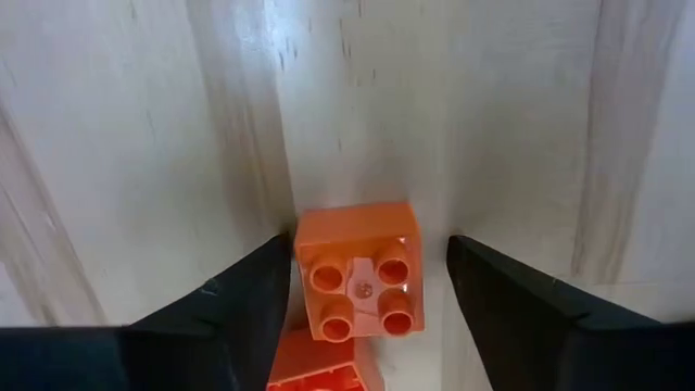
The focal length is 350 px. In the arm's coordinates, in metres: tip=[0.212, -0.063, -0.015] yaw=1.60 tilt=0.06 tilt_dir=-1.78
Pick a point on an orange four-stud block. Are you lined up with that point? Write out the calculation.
Orange four-stud block: at (358, 285)
Spot straight below the gripper: (379, 252)
Error right in the picture: about -0.006 m
Error up in the picture: about 0.000 m
Picture right, in the arm's axes = (cos(yaw), sin(yaw)) = (cos(1.60), sin(1.60)) = (-0.029, 1.000)
Picture up, in the arm's axes = (-sin(yaw), cos(yaw)) = (-1.000, -0.029)
Move = error right * picture right + error up * picture up = -0.006 * (-0.029, 1.000) + 0.000 * (-1.000, -0.029) = (0.000, -0.006) m
New position = tip + move = (0.212, -0.063) + (0.000, -0.006) = (0.212, -0.069) m
Length of the move = sqrt(0.000^2 + (-0.006)^2) = 0.006 m
Lined up (within 0.02 m)? 0.006 < 0.02, so yes
